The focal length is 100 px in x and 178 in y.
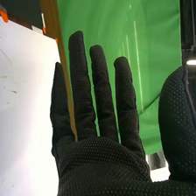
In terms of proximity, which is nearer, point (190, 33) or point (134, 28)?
point (134, 28)

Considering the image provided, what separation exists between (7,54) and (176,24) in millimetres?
1546

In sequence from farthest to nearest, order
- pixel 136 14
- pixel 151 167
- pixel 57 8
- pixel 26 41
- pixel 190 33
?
pixel 151 167 > pixel 190 33 > pixel 136 14 > pixel 57 8 > pixel 26 41

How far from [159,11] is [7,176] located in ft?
4.88

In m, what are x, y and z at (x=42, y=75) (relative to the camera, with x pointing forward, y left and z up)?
(0.278, 0.160, 0.035)

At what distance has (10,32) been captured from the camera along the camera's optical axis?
0.664ft

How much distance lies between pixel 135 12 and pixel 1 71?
4.307ft

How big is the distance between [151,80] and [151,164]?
2919 millimetres

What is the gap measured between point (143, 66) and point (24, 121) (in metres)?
1.30

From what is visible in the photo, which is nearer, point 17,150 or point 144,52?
point 17,150

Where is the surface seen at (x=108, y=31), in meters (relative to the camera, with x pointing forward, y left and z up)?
(1.250, -0.114, 0.466)

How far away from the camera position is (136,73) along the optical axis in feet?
4.18

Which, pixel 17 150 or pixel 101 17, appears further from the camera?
pixel 101 17

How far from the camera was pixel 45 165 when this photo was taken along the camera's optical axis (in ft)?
0.82

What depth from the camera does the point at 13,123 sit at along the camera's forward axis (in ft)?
0.61

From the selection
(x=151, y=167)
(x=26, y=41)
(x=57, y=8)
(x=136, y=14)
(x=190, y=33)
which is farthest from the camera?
(x=151, y=167)

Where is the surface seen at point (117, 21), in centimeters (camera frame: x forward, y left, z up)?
(122.4, -23.2, 53.1)

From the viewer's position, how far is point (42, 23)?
30.6 centimetres

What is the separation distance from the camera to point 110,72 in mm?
1297

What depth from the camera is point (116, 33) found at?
4.083ft

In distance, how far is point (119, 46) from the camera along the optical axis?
1259 millimetres

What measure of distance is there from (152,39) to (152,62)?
16.3cm

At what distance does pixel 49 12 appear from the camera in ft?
1.16
